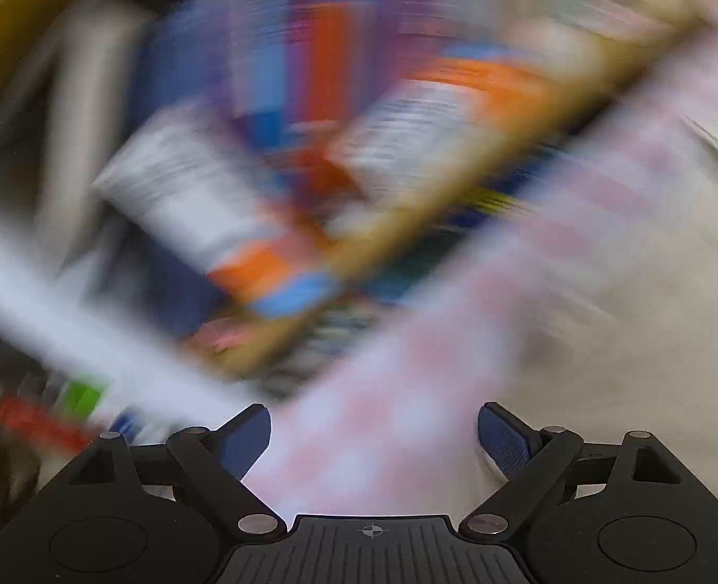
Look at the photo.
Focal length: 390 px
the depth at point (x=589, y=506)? 5.5 cm
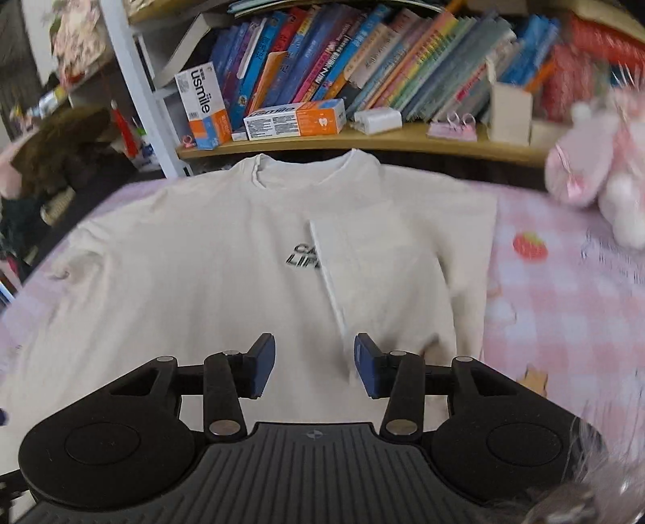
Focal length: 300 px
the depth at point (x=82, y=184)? 51.0 cm
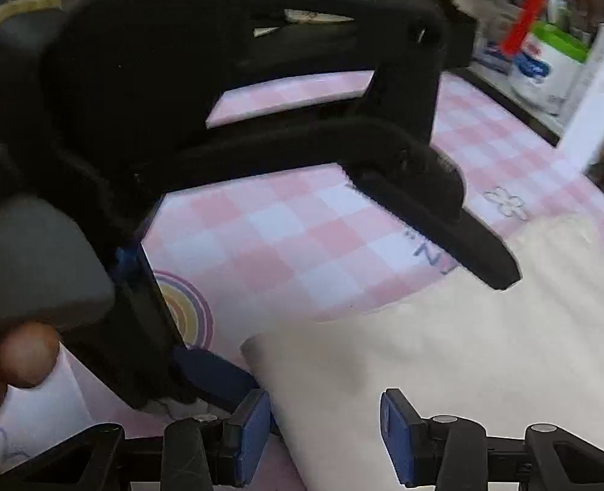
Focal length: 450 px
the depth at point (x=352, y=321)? 22.4 cm
